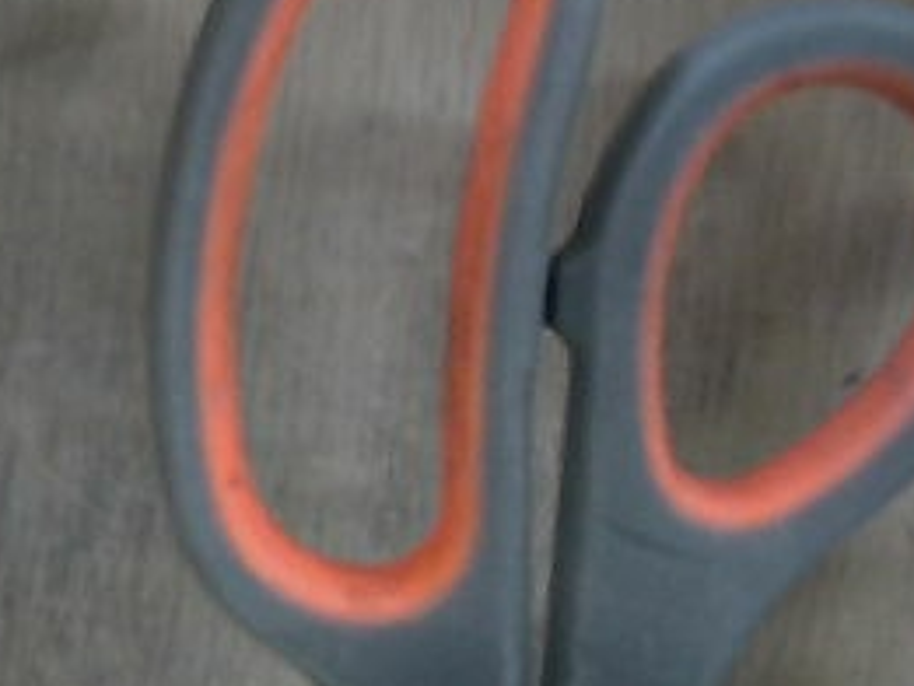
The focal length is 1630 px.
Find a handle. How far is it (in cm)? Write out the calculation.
Pixel: (414, 642)
Endpoints: (156, 384), (525, 416)
Apparent size = sqrt((525 - 156)**2 + (416 - 384)**2) = 370 px
True size ~ 3.2 cm
Depth = focal length * true size / apparent size = 1630 * 3.2 / 370 = 14.1 cm
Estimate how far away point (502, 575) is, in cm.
14.1
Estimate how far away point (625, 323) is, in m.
0.140
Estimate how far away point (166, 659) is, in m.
0.197
